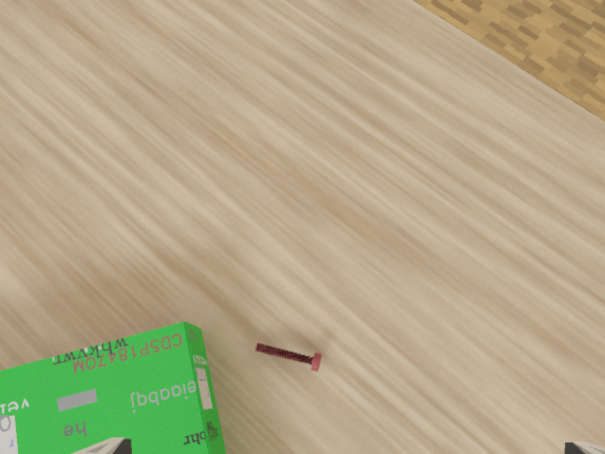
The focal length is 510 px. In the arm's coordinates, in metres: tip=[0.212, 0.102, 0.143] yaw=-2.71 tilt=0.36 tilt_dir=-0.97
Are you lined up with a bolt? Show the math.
Bolt: at (290, 355)
Where the gripper would land: (342, 430)
Gap right in the picture ≈ -0.021 m
Gap up in the picture ≈ 0.029 m
Picture right, in the arm's axes = (cos(yaw), sin(yaw)) = (cos(-2.71), sin(-2.71)) = (-0.908, -0.418)
Picture up, in the arm's axes = (-sin(yaw), cos(yaw)) = (0.418, -0.908)
Move = gap right × picture right + gap up × picture up = -0.021 × (-0.908, -0.418) + 0.029 × (0.418, -0.908) = (0.031, -0.018) m
Target = tip + move = (0.212, 0.102) + (0.031, -0.018) = (0.243, 0.084) m
Length of the move = √(0.031² + (-0.018)²) = 0.036 m
Lined up (within 0.02 m)? 0.036 ≥ 0.02, so no
